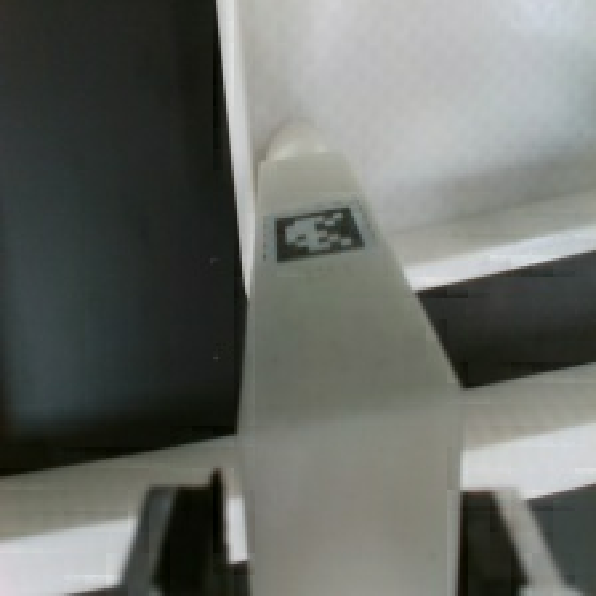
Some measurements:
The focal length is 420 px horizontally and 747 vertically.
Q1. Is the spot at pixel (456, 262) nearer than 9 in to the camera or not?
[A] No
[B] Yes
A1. B

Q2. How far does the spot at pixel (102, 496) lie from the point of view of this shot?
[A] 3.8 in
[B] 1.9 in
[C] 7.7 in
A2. C

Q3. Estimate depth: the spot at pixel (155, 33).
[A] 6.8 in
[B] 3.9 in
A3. A

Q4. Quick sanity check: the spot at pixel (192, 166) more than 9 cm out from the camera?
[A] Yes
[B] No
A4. A

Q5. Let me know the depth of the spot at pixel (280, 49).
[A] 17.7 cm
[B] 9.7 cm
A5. A

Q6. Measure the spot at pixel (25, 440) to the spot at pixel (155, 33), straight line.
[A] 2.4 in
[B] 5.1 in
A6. B

